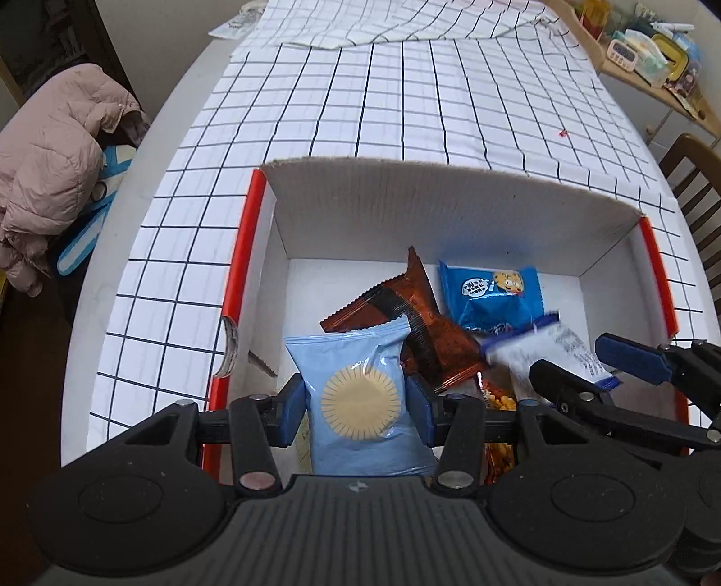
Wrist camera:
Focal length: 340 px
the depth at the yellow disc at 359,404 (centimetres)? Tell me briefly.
Seen from the camera, the yellow disc at 359,404 lies at a depth of 14.2 centimetres.
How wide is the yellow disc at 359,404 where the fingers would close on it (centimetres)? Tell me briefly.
The width across the yellow disc at 359,404 works out to 3.4 centimetres.
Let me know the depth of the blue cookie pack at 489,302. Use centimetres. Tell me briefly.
The camera is separated from the blue cookie pack at 489,302 by 22.1 centimetres.
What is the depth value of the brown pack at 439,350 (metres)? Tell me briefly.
The brown pack at 439,350 lies at roughly 0.199 metres from the camera.
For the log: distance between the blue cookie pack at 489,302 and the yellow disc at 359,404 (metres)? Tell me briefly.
Straight-line distance, the blue cookie pack at 489,302 to the yellow disc at 359,404: 0.128 metres.
